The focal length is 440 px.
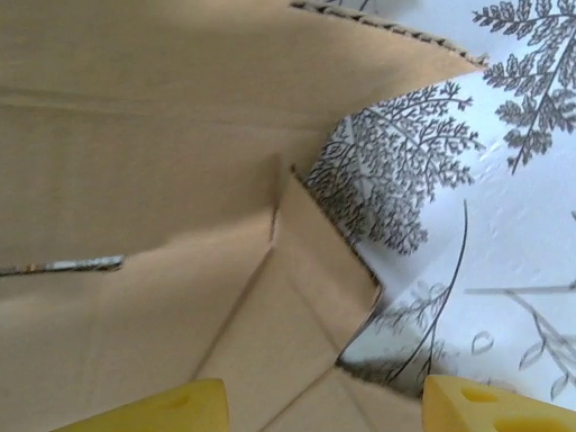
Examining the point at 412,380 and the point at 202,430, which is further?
the point at 412,380

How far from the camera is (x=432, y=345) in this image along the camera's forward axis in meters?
0.115

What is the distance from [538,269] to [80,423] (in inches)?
3.66

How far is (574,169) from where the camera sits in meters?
0.082

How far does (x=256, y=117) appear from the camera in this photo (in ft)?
0.357

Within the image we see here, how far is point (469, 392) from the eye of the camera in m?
0.077

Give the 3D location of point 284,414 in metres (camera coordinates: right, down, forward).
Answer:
(-0.001, 0.081, 0.176)

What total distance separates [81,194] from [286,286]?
7.7cm

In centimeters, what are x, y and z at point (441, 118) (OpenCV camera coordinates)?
(3.6, -2.3, 10.1)

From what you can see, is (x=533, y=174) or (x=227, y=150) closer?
(x=533, y=174)

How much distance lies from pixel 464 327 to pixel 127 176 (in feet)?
0.299

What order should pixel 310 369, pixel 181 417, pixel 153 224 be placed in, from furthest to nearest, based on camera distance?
pixel 310 369 → pixel 153 224 → pixel 181 417

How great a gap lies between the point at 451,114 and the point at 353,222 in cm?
4.4

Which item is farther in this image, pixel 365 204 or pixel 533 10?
pixel 365 204

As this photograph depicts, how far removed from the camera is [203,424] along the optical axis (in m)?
0.077

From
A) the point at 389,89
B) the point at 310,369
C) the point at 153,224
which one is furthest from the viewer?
the point at 310,369

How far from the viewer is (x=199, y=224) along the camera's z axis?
13.6 centimetres

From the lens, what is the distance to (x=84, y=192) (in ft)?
0.353

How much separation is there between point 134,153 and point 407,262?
74 mm

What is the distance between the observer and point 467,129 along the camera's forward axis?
0.318 ft

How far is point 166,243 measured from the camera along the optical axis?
0.137 metres

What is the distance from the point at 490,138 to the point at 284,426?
0.141 metres

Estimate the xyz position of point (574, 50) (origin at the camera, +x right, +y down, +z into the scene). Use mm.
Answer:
(53, -31, 78)
